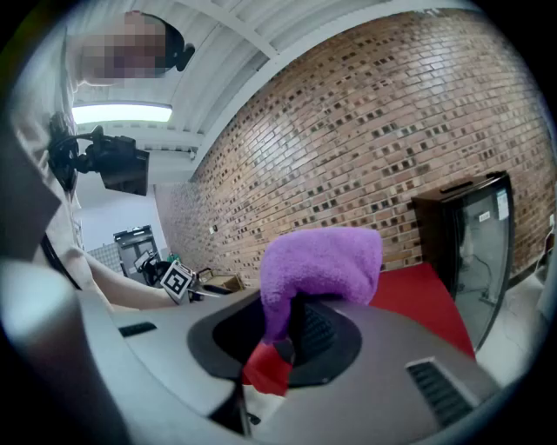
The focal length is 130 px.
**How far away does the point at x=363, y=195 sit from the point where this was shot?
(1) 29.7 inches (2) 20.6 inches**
(1)

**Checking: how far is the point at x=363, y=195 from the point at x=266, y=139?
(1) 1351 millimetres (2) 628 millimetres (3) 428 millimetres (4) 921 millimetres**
(4)

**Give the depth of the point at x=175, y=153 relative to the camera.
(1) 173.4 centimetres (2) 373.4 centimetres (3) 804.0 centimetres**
(1)

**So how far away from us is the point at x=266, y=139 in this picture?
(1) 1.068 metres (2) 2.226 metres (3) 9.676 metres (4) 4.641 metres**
(1)

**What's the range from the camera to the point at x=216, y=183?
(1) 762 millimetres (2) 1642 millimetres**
(2)

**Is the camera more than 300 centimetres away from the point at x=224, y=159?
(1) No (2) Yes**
(1)

